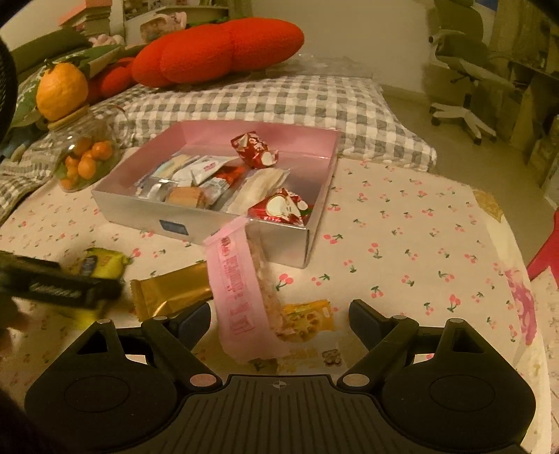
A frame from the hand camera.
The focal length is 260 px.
- Please determine whether the spot at [319, 30] is closer to the camera than the spot at [162, 264].
- No.
- Distance of the spot at [319, 30] relative to the spot at [121, 284] in inches? A rough figure will do. Spell it out.
- Eighty-seven inches.
- Looking at this photo, would you say the spot at [121, 284] is nearer to the camera than the spot at [272, 89]?
- Yes.
- Along the viewing direction, how far away is the spot at [164, 129] in inches? A rough figure will do. Spell it out.
- Fifteen inches.
- Distance of the spot at [276, 257] from the lens in inches? A rough figure will do. Spell it out.
- Eight inches.
